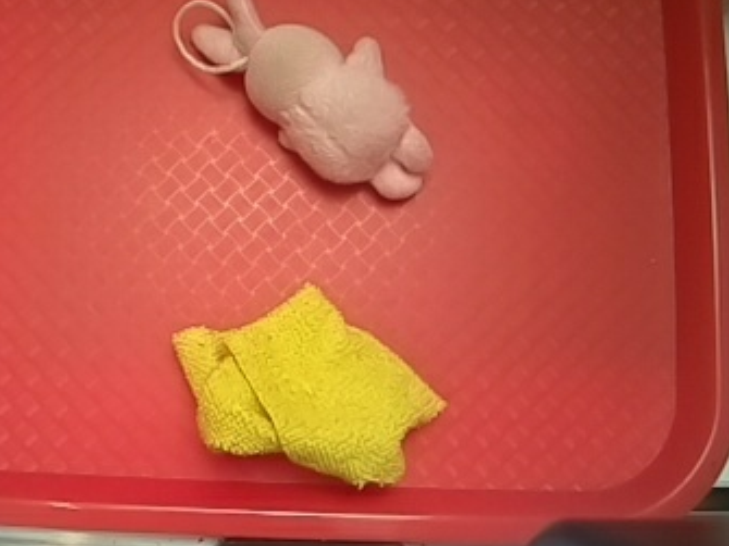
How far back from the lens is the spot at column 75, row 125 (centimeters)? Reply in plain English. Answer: In this image, the depth of the spot at column 75, row 125 is roughly 28.5 cm.
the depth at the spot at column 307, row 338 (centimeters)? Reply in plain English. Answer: Measured from the camera, the spot at column 307, row 338 is 27.4 cm away.
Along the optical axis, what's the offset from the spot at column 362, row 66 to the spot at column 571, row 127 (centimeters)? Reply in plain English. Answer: The depth of the spot at column 571, row 127 minus the depth of the spot at column 362, row 66 comes out to 4.3 cm.
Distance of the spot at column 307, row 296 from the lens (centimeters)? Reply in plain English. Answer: Measured from the camera, the spot at column 307, row 296 is 28.0 cm away.
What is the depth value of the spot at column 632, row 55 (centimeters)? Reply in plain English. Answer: The spot at column 632, row 55 sits 33.5 cm from the camera.
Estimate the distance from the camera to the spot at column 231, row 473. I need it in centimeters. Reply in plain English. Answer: The estimated depth of the spot at column 231, row 473 from the camera is 27.7 cm.
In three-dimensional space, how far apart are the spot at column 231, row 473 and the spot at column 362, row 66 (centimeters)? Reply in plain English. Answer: The estimated distance from the spot at column 362, row 66 to the spot at column 231, row 473 is 16.5 cm.
